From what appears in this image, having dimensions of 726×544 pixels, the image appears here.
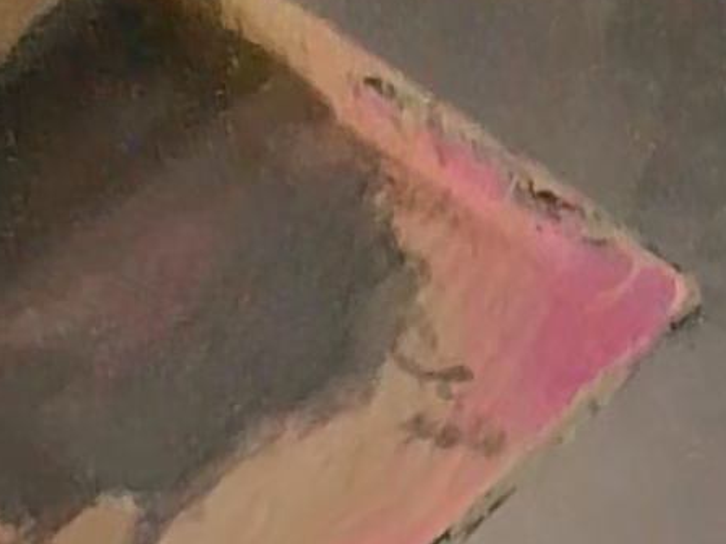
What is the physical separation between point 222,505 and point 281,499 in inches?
0.86

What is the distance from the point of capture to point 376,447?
438 millimetres

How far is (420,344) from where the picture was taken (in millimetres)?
467

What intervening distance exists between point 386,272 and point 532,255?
2.59 inches

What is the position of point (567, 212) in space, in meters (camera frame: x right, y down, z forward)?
(0.087, -0.025, 0.477)

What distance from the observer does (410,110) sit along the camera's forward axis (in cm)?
51.3

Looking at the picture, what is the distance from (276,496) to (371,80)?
0.199 metres

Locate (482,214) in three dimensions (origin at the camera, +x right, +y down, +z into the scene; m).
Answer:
(0.054, -0.026, 0.505)

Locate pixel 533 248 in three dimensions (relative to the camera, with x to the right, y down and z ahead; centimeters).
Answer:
(7.5, -1.0, 48.8)

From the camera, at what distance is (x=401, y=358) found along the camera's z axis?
46.7 centimetres

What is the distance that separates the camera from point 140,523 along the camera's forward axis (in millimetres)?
419

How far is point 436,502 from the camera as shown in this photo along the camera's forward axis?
41.4cm

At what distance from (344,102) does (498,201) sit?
96mm

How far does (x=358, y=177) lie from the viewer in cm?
53.7

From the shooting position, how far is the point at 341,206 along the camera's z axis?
1.755 feet

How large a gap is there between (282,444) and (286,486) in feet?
0.071

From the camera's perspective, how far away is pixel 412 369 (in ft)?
1.521
